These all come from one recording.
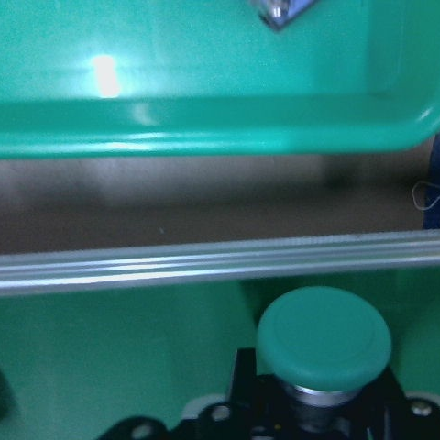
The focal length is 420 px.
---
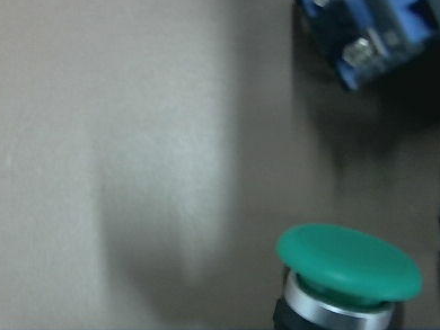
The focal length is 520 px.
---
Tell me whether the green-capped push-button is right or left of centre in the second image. right
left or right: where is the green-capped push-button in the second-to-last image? right
